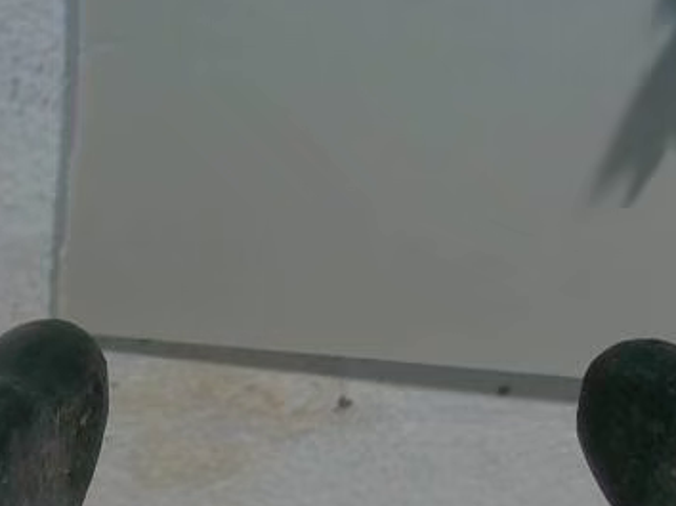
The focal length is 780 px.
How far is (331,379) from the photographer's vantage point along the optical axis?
245 mm

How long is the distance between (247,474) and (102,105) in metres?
0.128

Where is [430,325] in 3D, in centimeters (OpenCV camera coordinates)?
(2.8, 2.3, 24.3)

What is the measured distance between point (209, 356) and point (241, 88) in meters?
0.081

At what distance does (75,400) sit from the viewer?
8.5 centimetres

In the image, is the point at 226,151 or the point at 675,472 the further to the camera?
the point at 226,151

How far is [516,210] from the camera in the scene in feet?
0.761

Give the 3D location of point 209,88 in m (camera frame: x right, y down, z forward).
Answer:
(-0.034, -0.042, 0.202)

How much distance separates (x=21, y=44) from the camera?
0.618ft

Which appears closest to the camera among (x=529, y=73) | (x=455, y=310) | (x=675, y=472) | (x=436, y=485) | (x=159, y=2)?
(x=675, y=472)

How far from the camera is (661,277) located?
0.250 meters

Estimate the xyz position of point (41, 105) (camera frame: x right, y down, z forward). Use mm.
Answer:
(-75, -37, 194)

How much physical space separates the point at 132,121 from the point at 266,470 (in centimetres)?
12.3

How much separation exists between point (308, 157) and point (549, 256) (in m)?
0.082

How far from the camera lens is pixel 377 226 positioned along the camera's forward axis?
0.740 ft

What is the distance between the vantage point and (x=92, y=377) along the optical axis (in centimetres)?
9.3

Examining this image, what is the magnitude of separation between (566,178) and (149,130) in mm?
119

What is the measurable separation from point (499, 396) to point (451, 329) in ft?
0.111

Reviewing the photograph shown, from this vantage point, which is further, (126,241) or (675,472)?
(126,241)

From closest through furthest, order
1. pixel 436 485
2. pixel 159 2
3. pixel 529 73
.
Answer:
pixel 159 2 → pixel 529 73 → pixel 436 485

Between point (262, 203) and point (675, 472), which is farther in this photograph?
point (262, 203)

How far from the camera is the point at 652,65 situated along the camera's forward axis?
222 millimetres

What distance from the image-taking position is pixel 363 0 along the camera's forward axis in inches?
7.89
